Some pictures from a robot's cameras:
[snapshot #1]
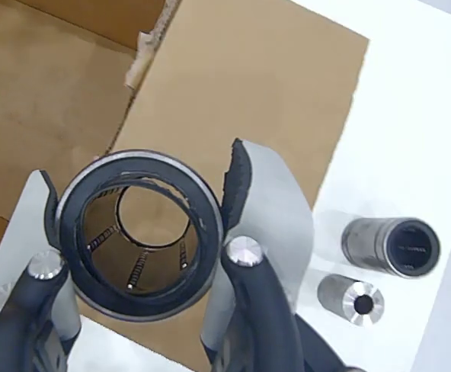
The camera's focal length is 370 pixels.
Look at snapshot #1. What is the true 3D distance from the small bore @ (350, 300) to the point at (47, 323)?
approx. 31.0 centimeters
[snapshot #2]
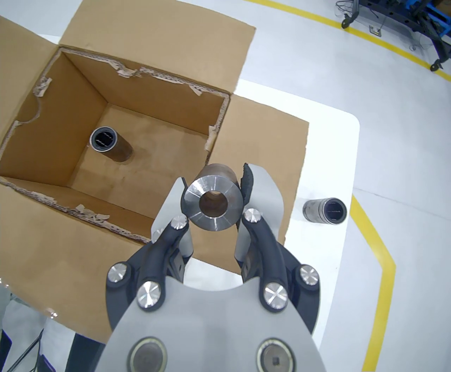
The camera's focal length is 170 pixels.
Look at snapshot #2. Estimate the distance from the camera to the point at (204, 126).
approx. 35.6 centimeters
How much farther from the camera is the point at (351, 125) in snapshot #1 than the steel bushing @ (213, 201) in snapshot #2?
30.4 centimeters
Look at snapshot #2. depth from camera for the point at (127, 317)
approx. 5.2 centimeters
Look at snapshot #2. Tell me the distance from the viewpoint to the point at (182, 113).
approx. 33.2 centimeters
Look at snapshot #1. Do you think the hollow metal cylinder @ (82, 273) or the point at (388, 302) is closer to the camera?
the hollow metal cylinder @ (82, 273)
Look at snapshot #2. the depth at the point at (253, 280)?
approx. 6.3 centimeters
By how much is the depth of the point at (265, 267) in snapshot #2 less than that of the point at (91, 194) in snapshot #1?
3.5 centimeters
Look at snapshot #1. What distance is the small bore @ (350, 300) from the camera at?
approx. 34.2 centimeters
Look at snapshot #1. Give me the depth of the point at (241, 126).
approx. 22.0 centimeters
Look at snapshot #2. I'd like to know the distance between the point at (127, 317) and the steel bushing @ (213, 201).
approx. 7.0 centimeters
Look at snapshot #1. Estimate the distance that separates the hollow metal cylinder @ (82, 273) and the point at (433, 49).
approx. 47.0 centimeters
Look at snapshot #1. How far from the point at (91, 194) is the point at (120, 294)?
approx. 2.9 centimeters
